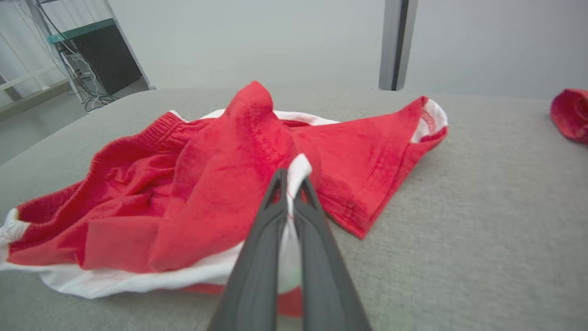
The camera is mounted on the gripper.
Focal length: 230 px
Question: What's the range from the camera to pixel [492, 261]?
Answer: 12.5 cm

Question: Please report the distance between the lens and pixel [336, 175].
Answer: 16.8 cm

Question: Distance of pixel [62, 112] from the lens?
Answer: 182.1 cm

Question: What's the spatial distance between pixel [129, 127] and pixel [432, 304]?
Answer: 43.1 cm

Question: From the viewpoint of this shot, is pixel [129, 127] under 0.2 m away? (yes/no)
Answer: No

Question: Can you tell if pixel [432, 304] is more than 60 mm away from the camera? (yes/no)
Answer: Yes

